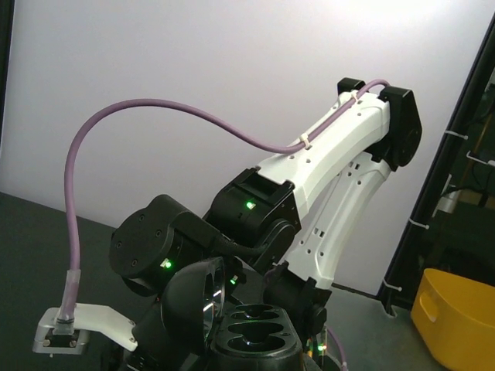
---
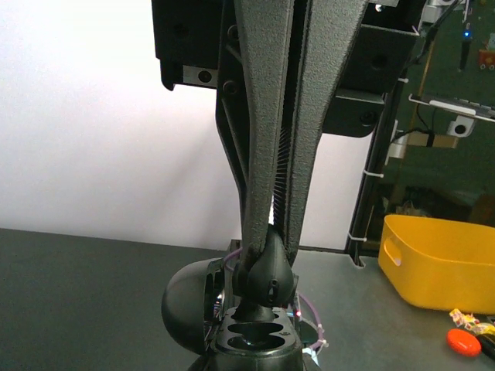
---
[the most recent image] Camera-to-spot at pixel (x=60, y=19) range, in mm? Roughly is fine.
631 mm.

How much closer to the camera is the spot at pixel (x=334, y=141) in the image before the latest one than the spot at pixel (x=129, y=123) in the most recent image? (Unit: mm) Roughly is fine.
331 mm.

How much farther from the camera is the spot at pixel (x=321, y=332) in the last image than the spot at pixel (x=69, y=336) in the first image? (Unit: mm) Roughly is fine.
259 mm.

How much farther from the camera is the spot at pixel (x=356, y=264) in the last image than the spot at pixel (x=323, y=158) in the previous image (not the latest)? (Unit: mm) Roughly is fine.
408 mm.

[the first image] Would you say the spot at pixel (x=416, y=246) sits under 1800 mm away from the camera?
Yes.

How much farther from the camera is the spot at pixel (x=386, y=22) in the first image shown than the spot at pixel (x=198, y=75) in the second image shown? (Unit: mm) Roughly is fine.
508 mm.

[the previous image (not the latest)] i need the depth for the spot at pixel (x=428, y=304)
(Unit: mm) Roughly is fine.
647 mm.

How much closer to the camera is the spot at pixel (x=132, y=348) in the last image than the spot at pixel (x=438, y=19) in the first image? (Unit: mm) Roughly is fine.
191 mm.

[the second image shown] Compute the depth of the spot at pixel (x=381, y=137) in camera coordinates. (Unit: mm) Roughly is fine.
715 mm.

